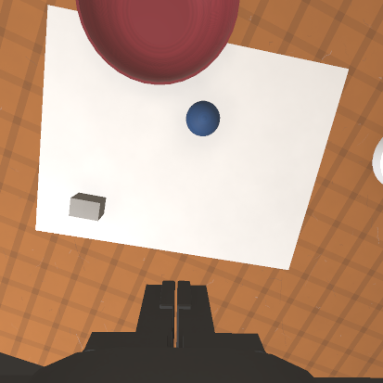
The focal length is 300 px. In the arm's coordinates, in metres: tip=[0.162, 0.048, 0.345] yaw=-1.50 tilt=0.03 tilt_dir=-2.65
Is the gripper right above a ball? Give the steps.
Ball: pixel (202, 118)
Where the gripper would land: (175, 180)
Error right in the image ≈ 0.031 m
Error up in the image ≈ 0.082 m
Image right, in the arm's axes = (cos(yaw), sin(yaw)) = (cos(-1.50), sin(-1.50)) = (0.071, -0.997)
Image up, in the arm's axes = (-sin(yaw), cos(yaw)) = (0.997, 0.071)
Move = error right × image right + error up × image up = 0.031 × (0.071, -0.997) + 0.082 × (0.997, 0.071) = (0.084, -0.025) m
New position = tip + move = (0.162, 0.048) + (0.084, -0.025) = (0.246, 0.023) m
Length of the move = √(0.084² + (-0.025)²) = 0.088 m
Lined up (within 0.02 m)? 0.088 ≥ 0.02, so no
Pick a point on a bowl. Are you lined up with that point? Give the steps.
Bowl: pixel (158, 30)
Where the gripper would land: (175, 180)
Error right in the image ≈ -0.025 m
Error up in the image ≈ 0.184 m
Image right, in the arm's axes = (cos(yaw), sin(yaw)) = (cos(-1.50), sin(-1.50)) = (0.071, -0.997)
Image up, in the arm's axes = (-sin(yaw), cos(yaw)) = (0.997, 0.071)
Move = error right × image right + error up × image up = -0.025 × (0.071, -0.997) + 0.184 × (0.997, 0.071) = (0.182, 0.038) m
New position = tip + move = (0.162, 0.048) + (0.182, 0.038) = (0.344, 0.086) m
Length of the move = √(0.182² + 0.038²) = 0.186 m
Lined up (within 0.02 m)? 0.186 ≥ 0.02, so no
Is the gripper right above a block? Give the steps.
Block: pixel (87, 206)
Where the gripper would land: (175, 180)
Error right in the image ≈ -0.113 m
Error up in the image ≈ -0.031 m
Image right, in the arm's axes = (cos(yaw), sin(yaw)) = (cos(-1.50), sin(-1.50)) = (0.071, -0.997)
Image up, in the arm's axes = (-sin(yaw), cos(yaw)) = (0.997, 0.071)
Move = error right × image right + error up × image up = -0.113 × (0.071, -0.997) + (-0.031) × (0.997, 0.071) = (-0.039, 0.110) m
New position = tip + move = (0.162, 0.048) + (-0.039, 0.110) = (0.123, 0.158) m
Length of the move = √((-0.039)² + 0.110²) = 0.117 m
Lined up (within 0.02 m)? 0.117 ≥ 0.02, so no
